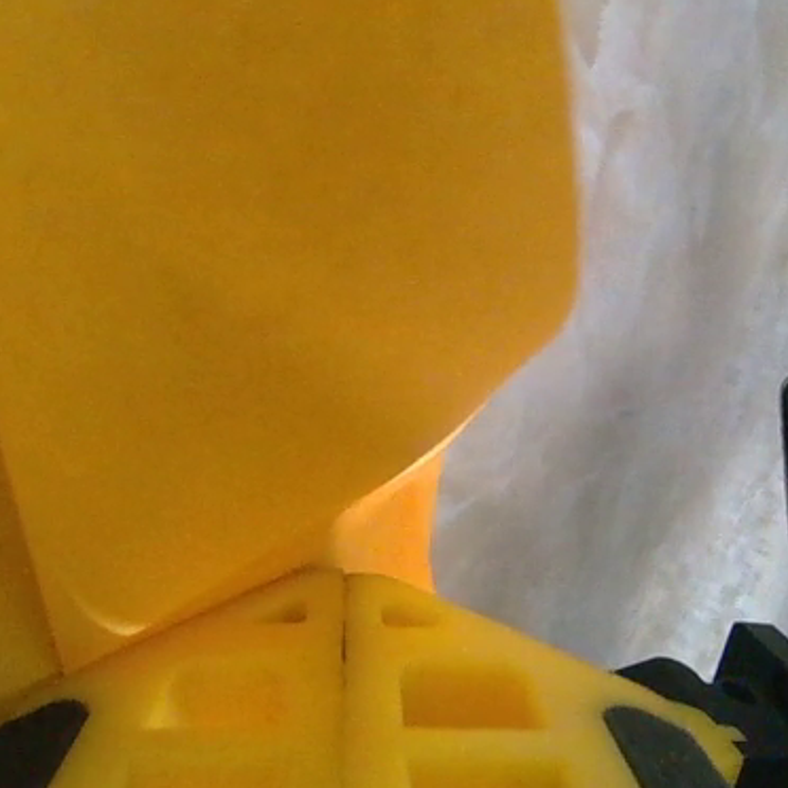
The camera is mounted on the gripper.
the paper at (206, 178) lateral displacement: 0.4 inches to the left
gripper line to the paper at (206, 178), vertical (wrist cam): 2.1 inches up
